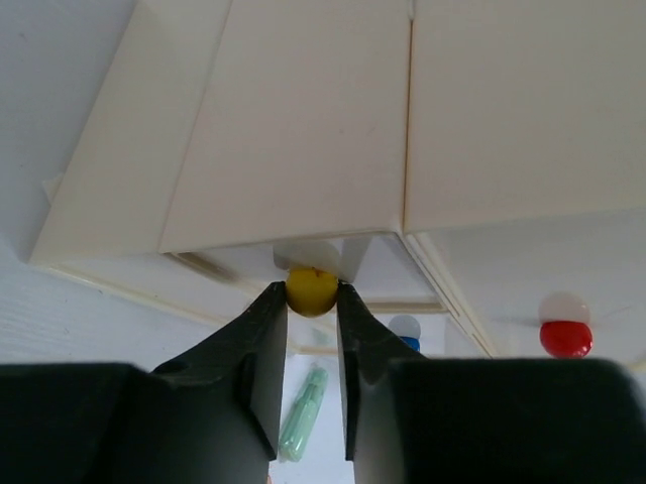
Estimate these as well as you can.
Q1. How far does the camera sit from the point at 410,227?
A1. 9.1 centimetres

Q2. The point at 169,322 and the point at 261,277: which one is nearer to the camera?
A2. the point at 261,277

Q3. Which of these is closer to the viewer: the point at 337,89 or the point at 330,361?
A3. the point at 337,89

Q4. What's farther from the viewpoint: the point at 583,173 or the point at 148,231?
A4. the point at 148,231

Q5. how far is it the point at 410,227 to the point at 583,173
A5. 3.6 centimetres

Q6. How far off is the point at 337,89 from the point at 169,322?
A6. 17.1 centimetres

